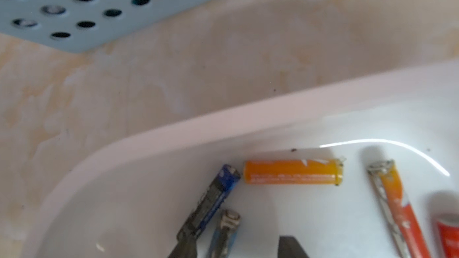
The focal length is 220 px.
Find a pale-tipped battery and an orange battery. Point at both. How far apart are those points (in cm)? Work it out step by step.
Pale-tipped battery: pixel (222, 242), depth ≈ 10.8 cm
Orange battery: pixel (310, 171), depth ≈ 9.8 cm
Offset across the image ≈ 5.2 cm
Depth offset = 10.8 - 9.8 = 1.0 cm
Straight-line distance = √(offset across the image² + depth offset²) = √(5.2² + 1.0²) = 5.3 cm
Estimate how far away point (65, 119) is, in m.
0.135
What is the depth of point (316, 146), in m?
0.107
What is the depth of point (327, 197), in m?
0.105
